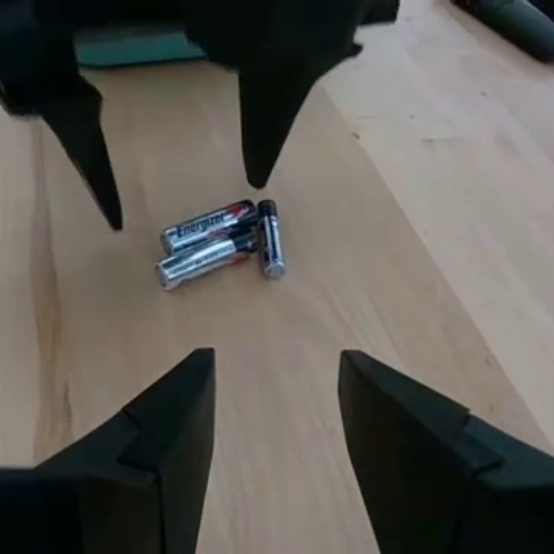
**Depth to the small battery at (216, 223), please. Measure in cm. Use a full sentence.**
In this image, the depth of the small battery at (216, 223) is roughly 23.7 cm.

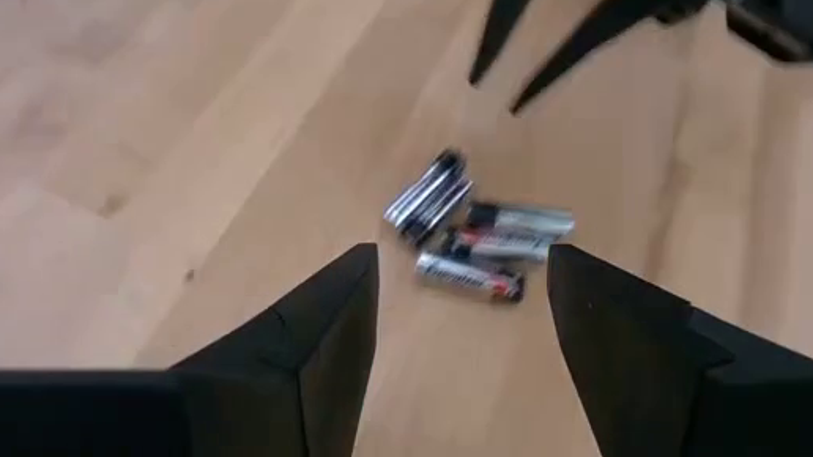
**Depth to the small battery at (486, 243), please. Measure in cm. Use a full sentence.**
In this image, the depth of the small battery at (486, 243) is roughly 23.8 cm.

